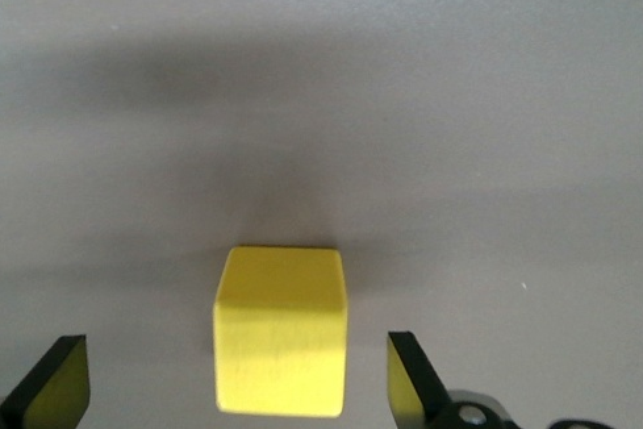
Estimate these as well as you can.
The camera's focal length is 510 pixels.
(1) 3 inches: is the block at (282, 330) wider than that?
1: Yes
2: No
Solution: 2
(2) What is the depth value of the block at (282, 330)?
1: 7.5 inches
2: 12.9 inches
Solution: 1
